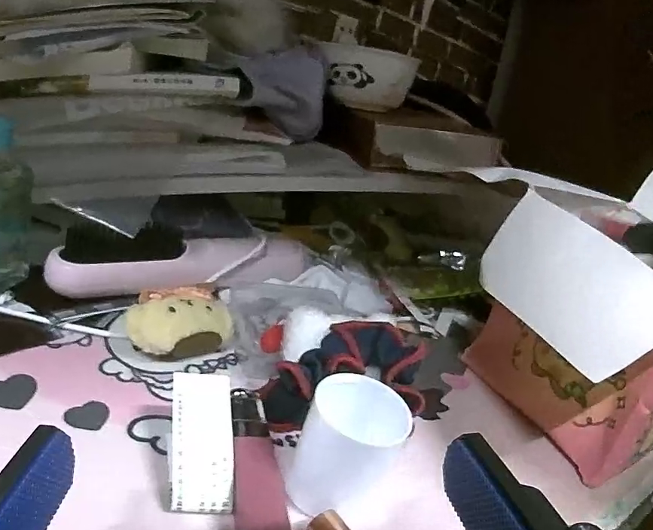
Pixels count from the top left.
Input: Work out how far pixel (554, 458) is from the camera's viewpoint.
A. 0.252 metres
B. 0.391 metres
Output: A
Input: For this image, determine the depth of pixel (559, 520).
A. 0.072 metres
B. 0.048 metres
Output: A
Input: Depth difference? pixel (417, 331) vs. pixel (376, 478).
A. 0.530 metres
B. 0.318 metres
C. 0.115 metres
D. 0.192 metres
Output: D
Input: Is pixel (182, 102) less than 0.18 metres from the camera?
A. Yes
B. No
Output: B
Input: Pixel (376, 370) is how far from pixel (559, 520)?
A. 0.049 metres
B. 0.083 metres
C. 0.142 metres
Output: C
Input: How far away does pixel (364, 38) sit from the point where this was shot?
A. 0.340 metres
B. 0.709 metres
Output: B
